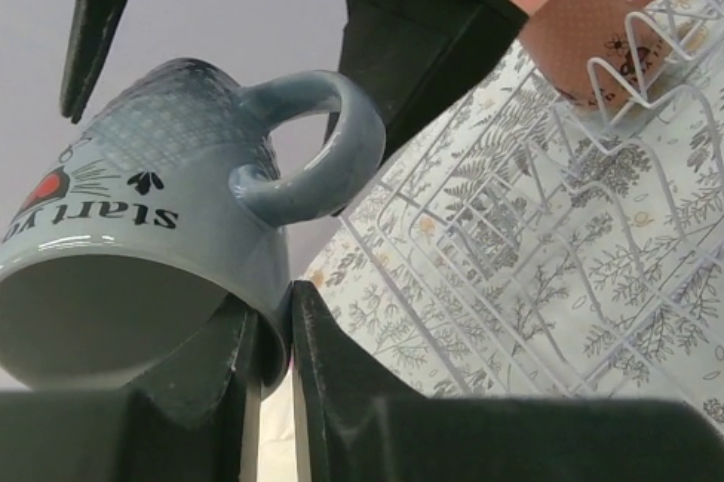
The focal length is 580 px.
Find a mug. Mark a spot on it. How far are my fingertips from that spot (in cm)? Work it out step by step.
Where the fingertips would meet: pixel (276, 290), depth ≈ 14.9 cm
Mug: pixel (160, 214), depth ≈ 11.1 cm
Forward = object depth - fingertip depth = 11.1 - 14.9 = -3.8 cm
Right of the fingertips ≈ -2.2 cm
Down from the fingertips ≈ -1.9 cm
Straight-line distance = sqrt(forward^2 + right^2 + down^2) = sqrt((-3.8)^2 + (-2.2)^2 + (-1.9)^2) = 4.8 cm
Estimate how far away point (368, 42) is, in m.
0.203
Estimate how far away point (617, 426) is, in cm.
3.2
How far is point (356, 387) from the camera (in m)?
0.079
